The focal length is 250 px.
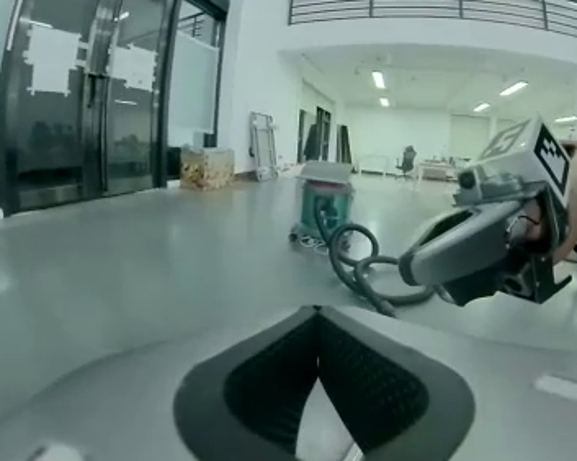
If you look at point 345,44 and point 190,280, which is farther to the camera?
point 345,44

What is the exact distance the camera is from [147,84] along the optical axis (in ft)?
7.251

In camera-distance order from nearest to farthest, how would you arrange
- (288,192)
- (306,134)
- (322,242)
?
1. (322,242)
2. (288,192)
3. (306,134)

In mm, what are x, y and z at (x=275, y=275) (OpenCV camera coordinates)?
(-59, 200, 1103)

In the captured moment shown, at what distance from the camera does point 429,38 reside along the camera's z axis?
2.609 m

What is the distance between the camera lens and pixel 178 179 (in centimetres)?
299.3

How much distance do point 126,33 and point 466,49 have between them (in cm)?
447.8

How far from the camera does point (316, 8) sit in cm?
326.2

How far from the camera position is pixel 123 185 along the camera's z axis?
2332 millimetres

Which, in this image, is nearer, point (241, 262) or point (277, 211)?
point (241, 262)

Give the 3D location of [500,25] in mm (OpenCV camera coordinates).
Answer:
(3127, -2951, 2056)

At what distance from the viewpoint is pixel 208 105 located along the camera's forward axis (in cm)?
315.1

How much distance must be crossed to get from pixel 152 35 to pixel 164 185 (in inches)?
67.63

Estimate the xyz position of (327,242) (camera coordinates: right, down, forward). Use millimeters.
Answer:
(188, 62, 1187)

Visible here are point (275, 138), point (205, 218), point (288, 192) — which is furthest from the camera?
point (275, 138)

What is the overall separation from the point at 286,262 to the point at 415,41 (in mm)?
3812

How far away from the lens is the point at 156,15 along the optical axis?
6.361ft

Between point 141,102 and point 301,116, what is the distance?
4.156 metres

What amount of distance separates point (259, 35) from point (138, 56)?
6.770ft

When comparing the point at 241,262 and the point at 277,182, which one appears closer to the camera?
the point at 241,262

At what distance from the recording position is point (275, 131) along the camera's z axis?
4.163 m

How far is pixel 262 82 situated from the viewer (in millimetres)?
3595

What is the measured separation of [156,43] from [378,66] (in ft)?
12.993
